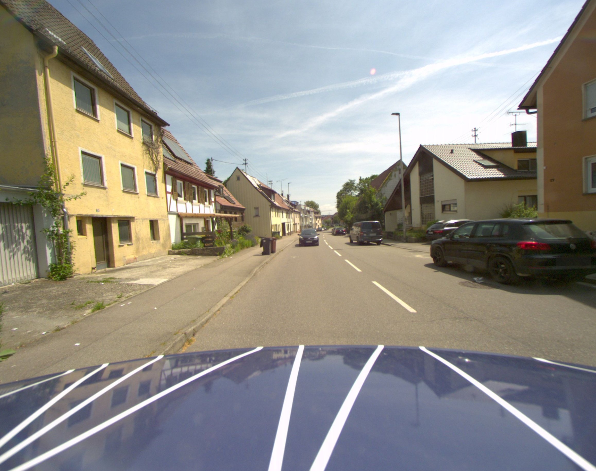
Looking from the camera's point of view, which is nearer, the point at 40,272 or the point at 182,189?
the point at 40,272

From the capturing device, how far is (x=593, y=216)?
860 centimetres

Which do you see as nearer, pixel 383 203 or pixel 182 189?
pixel 182 189

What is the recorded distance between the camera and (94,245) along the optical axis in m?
8.58

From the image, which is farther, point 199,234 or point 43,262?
point 199,234

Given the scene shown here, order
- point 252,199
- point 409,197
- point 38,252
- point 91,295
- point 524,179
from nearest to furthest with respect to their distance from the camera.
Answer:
point 91,295 → point 38,252 → point 524,179 → point 409,197 → point 252,199

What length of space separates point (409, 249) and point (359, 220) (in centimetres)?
2098

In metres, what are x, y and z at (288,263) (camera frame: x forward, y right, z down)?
(11.12, -0.41, 1.30)

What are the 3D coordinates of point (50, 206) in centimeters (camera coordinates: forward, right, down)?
(678, -701, -84)

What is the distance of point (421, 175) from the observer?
21.8 metres

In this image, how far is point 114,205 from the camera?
9.40 metres

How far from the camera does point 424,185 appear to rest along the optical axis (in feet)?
71.1

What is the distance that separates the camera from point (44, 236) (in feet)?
21.8

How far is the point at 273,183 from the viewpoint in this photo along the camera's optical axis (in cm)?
4717

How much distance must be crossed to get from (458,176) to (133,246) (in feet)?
67.9

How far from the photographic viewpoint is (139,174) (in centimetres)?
1087

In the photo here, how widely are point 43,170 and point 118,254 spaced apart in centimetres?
363

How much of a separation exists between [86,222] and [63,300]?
3702mm

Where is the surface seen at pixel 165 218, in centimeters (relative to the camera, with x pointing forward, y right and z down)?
(1262, -705, -89)

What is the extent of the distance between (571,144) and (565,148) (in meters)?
0.22

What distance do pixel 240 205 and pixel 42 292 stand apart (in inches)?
851

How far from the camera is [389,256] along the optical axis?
1244 cm

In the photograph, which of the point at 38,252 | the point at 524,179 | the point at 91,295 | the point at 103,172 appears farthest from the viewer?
the point at 524,179
